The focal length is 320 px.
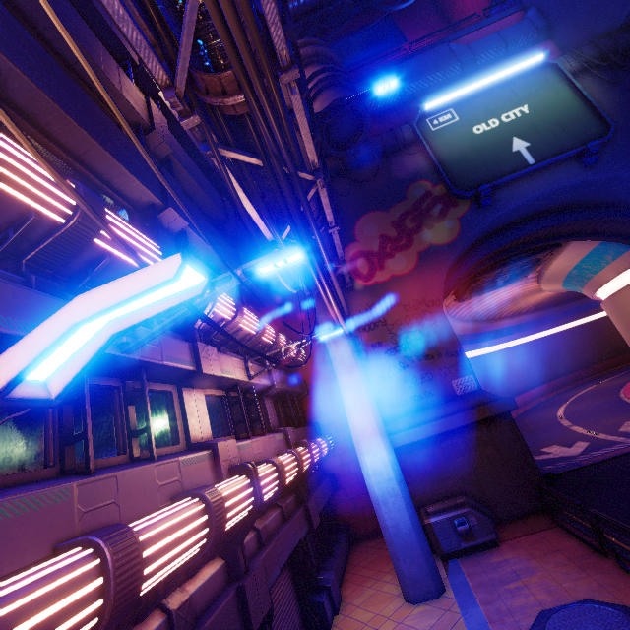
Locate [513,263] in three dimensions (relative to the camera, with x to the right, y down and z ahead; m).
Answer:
(12.56, -3.27, 19.95)

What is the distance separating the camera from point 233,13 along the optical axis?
2.99m

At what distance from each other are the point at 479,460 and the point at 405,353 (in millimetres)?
4959

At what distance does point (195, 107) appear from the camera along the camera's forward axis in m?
5.62

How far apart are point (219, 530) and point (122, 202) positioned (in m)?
7.43

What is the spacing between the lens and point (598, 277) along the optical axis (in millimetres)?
23312

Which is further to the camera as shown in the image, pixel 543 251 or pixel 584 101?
pixel 543 251

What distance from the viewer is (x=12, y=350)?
176cm

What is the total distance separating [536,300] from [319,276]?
46.3 meters

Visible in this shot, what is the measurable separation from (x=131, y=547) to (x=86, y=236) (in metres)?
4.11

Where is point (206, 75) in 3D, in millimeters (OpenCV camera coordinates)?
(-1847, -4069, 5348)

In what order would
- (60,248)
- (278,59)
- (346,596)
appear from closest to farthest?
(60,248) → (278,59) → (346,596)

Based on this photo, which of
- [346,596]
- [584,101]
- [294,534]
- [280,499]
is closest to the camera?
[294,534]

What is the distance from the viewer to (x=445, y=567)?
9.84 meters

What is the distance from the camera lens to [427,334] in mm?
14344

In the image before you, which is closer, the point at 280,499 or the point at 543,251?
the point at 280,499

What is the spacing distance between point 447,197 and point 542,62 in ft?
28.2

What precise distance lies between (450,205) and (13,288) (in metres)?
16.8

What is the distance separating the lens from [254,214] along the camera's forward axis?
8438mm

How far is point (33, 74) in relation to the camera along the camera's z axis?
5.43m

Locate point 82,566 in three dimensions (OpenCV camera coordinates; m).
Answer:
(-2.11, 2.28, 2.86)

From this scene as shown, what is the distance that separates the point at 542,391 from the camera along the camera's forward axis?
4409cm

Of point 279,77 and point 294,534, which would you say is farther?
point 294,534
